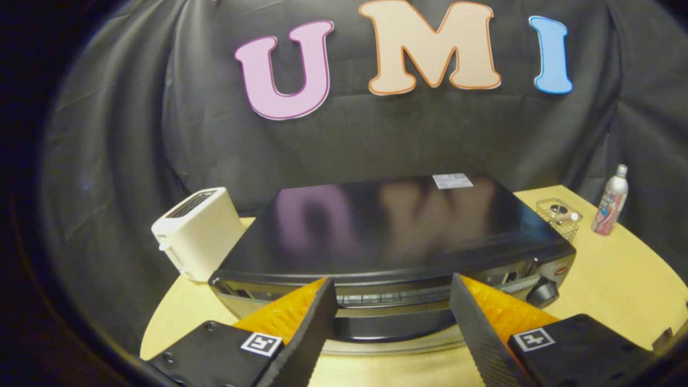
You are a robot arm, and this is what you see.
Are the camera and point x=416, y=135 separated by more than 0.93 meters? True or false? false
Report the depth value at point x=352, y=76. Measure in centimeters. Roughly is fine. 53 centimeters
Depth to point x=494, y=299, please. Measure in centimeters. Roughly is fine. 9 centimeters
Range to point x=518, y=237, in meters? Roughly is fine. 0.17 meters
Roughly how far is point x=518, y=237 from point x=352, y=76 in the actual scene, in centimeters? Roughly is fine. 54 centimeters
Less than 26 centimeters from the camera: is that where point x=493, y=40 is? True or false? false
